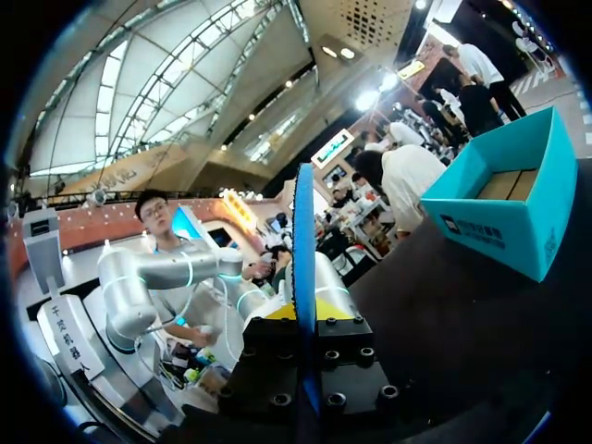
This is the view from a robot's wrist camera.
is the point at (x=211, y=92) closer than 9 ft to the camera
no
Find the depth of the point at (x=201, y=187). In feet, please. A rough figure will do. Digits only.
18
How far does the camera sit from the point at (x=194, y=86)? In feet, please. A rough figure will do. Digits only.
11
